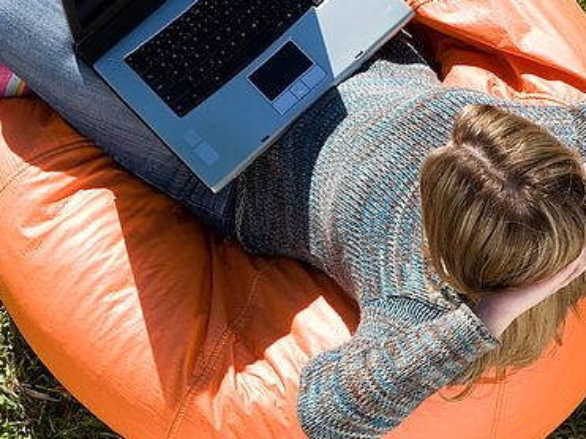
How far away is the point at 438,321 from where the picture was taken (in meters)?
2.36

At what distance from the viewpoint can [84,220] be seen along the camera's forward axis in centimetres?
293

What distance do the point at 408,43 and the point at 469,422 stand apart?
0.89 m

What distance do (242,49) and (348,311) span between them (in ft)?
2.02

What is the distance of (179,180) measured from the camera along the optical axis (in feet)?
9.76

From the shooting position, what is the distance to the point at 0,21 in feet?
9.53

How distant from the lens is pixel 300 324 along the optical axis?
2.85 meters

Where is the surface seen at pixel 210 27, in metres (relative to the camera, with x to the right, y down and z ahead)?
(-0.18, -0.42, 2.87)

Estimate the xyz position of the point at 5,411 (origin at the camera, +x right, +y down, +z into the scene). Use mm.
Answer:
(-763, 510, 3452)

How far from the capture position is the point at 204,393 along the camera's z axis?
2.84 m

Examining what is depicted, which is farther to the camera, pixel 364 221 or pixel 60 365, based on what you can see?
pixel 60 365

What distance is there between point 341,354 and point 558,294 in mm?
420

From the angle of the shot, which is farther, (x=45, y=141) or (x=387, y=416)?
(x=45, y=141)

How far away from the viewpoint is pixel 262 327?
2.88m

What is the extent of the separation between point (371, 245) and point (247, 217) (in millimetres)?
488

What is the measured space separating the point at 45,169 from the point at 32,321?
347mm

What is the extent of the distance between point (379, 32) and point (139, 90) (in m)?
0.55

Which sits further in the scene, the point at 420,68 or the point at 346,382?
the point at 420,68

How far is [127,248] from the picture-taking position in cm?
291

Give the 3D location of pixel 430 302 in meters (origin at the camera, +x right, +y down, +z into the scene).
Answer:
(0.25, 0.15, 2.40)

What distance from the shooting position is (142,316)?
2.87 metres
